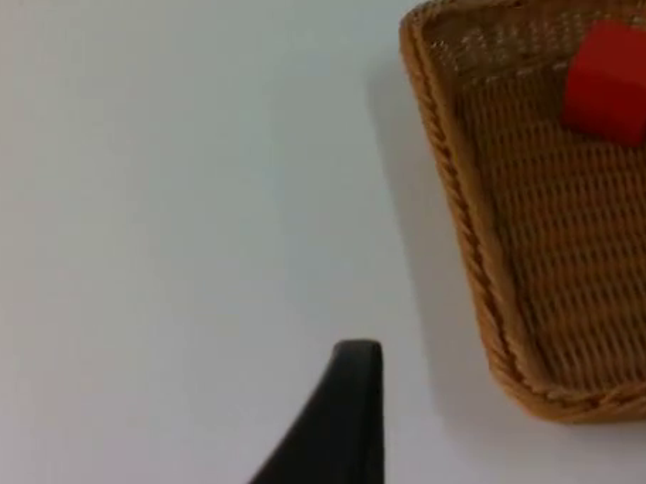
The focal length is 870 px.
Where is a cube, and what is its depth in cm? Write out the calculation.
Position in the image: (619, 67)
Opposite edges: (598, 135), (631, 27)
Span in pixels = sqrt((631 - 598)**2 + (135 - 27)**2) = 113 px
True span ~ 6.5 cm
Distance from the camera = focal length * true span / span in pixels = 870 * 6.5 / 113 = 50.0 cm
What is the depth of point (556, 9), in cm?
55.0
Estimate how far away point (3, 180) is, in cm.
55.5
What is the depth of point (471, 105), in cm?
55.1
